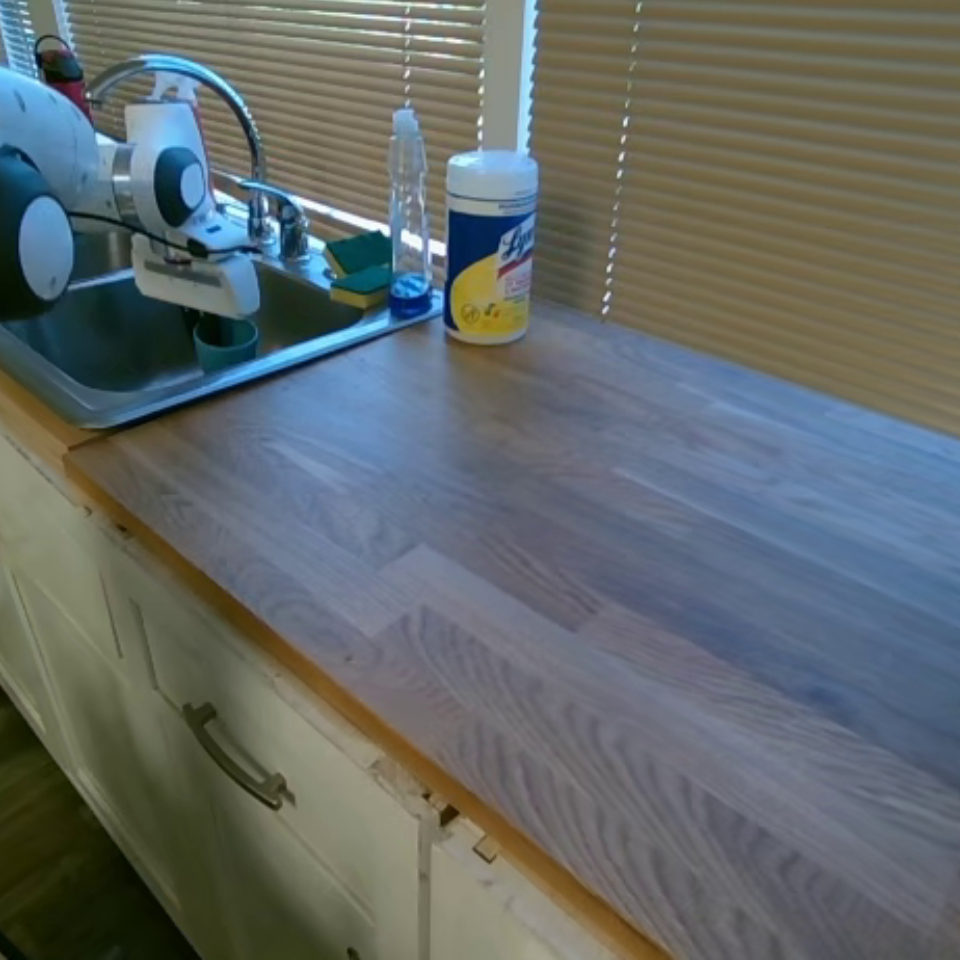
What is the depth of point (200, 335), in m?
1.10
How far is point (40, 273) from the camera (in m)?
0.53
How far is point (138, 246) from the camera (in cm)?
106.8
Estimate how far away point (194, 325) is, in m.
1.09
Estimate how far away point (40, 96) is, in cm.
61.5
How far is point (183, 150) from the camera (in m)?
0.90
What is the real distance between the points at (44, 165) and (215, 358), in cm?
50.1
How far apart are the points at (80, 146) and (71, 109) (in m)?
0.03
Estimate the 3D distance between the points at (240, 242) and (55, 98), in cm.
36.4
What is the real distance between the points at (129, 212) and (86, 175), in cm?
20.8
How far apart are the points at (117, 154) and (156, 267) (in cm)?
21.7
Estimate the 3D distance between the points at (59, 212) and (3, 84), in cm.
12.0
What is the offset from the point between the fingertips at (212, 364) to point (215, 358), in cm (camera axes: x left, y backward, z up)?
-0.6, 1.3, 0.7
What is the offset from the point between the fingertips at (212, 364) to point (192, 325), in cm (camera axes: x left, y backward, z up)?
1.9, 3.6, 4.9
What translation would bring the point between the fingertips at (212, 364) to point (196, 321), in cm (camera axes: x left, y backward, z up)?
1.0, 4.5, 5.3
